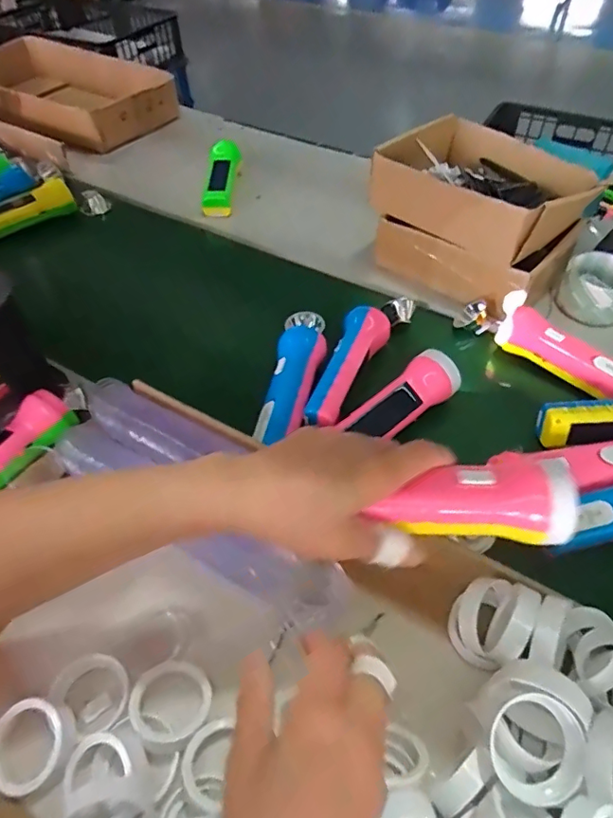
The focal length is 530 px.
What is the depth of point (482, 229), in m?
0.609
